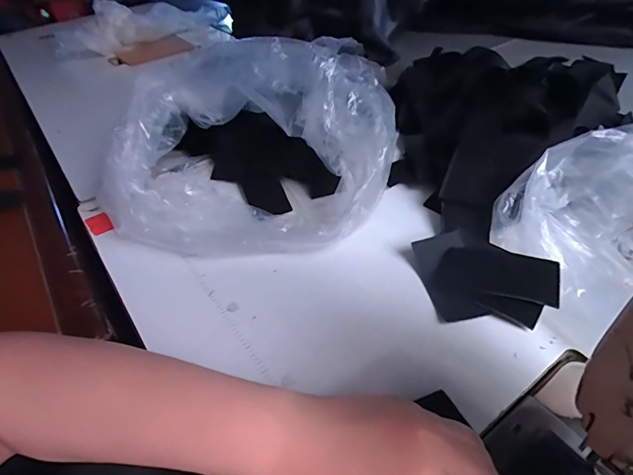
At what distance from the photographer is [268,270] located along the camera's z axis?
435 mm

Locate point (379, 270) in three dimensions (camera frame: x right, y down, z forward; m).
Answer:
(0.064, 0.034, 0.416)

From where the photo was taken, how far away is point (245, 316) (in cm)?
39.7

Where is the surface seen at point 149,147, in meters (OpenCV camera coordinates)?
(-0.205, -0.110, 0.501)

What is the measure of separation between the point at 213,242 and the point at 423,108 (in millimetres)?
372

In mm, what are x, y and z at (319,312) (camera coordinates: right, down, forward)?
(2, 72, 389)

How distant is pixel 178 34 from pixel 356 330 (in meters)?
1.14

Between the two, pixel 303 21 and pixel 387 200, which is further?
pixel 303 21

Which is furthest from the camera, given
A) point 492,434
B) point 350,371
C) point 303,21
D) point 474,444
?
point 303,21

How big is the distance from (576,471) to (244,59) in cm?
46.3

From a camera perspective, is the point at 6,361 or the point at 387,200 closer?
the point at 6,361

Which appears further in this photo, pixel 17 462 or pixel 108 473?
pixel 108 473

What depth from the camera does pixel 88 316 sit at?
0.44 meters

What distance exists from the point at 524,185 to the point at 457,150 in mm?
109

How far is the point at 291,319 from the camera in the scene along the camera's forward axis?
38.8 centimetres

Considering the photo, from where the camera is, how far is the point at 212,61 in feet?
1.51

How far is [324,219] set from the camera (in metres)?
0.47

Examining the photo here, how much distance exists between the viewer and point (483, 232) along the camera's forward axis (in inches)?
17.02

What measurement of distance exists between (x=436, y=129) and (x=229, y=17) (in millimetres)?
936

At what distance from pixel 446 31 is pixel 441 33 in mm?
13

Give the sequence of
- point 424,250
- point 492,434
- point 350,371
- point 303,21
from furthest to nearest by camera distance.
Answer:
point 303,21, point 424,250, point 350,371, point 492,434

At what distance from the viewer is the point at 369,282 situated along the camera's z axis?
408mm

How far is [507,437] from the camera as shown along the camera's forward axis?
0.30 metres
